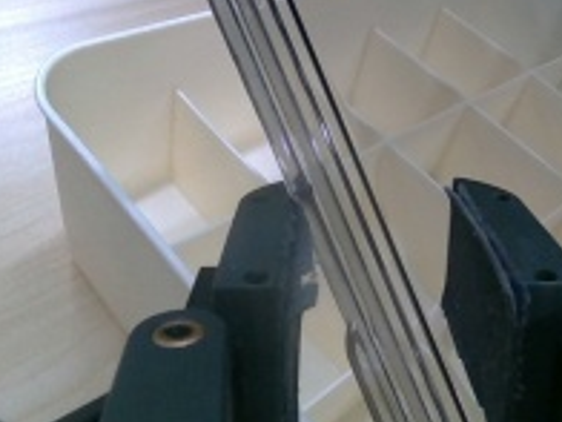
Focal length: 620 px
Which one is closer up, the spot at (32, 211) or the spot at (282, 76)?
the spot at (282, 76)
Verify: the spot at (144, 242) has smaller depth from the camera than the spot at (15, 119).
yes
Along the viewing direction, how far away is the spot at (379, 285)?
3.5 inches
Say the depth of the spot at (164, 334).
2.9 inches
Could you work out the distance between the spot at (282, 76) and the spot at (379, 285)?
1.3 inches
